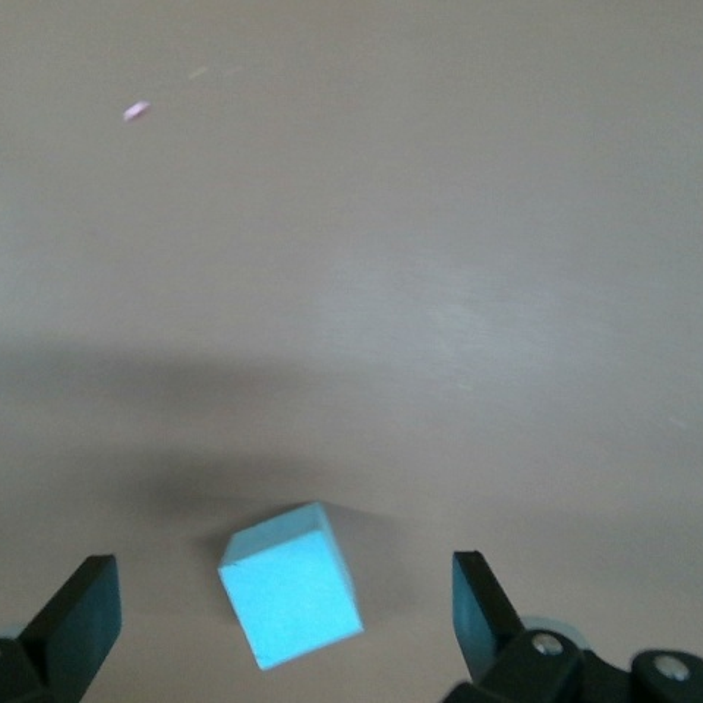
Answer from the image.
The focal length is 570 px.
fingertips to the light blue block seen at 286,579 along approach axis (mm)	123
